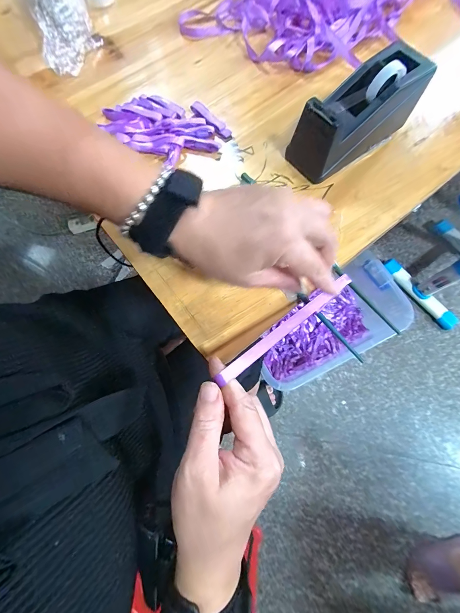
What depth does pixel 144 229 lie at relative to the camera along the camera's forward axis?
19.9cm

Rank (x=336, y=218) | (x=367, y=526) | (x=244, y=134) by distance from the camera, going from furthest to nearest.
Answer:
(x=367, y=526), (x=244, y=134), (x=336, y=218)

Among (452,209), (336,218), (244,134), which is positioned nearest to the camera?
(336,218)

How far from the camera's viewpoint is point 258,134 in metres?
0.335

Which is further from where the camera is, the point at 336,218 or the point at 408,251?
the point at 408,251

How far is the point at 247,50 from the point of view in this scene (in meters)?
0.382

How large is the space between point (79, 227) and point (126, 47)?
877 millimetres

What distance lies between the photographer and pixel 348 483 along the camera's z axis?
834 millimetres

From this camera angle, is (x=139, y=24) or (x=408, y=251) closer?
(x=139, y=24)

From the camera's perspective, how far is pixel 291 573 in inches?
29.97

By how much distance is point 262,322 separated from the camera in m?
0.263

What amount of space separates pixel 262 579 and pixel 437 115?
1.142 m

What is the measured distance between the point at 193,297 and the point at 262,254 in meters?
0.111

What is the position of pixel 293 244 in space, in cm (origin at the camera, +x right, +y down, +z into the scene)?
(4.3, -4.3, 17.9)

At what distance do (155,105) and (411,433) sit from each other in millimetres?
1112

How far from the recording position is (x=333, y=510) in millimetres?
801

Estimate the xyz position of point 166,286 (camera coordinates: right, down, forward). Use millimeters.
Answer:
(-66, -21, 273)

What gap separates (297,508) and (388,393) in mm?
484

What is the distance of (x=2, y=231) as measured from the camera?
1031mm

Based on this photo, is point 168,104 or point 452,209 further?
point 452,209

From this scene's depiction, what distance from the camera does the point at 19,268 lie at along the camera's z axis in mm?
1105

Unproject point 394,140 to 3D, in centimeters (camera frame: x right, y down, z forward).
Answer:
(20.6, -20.8, 32.7)

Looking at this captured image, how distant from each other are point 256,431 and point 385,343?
3.176 ft
